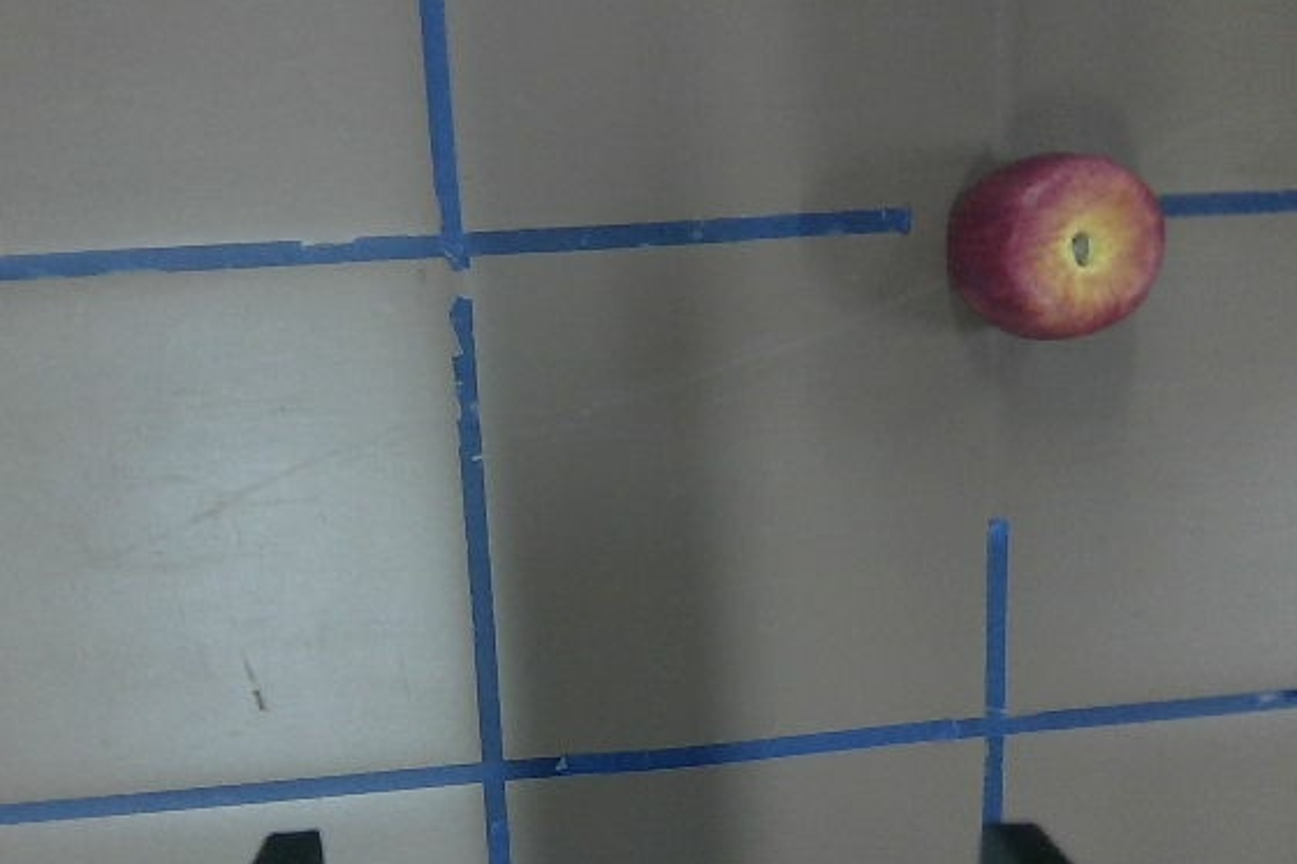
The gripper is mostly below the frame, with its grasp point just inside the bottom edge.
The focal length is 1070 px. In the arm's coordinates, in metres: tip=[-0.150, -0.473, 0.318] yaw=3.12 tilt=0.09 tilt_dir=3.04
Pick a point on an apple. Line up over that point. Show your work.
Apple: pixel (1057, 230)
Where the gripper would land: (532, 510)
Error right in the picture ≈ 0.200 m
Error up in the picture ≈ 0.113 m
Picture right, in the arm's axes = (cos(yaw), sin(yaw)) = (cos(3.12), sin(3.12)) = (-1.000, 0.022)
Picture up, in the arm's axes = (-sin(yaw), cos(yaw)) = (-0.022, -1.000)
Move = error right × picture right + error up × picture up = 0.200 × (-1.000, 0.022) + 0.113 × (-0.022, -1.000) = (-0.202, -0.109) m
Target = tip + move = (-0.150, -0.473) + (-0.202, -0.109) = (-0.352, -0.582) m
Length of the move = √((-0.202)² + (-0.109)²) = 0.230 m
Lined up before moving (within 0.02 m)? 0.230 ≥ 0.02, so no
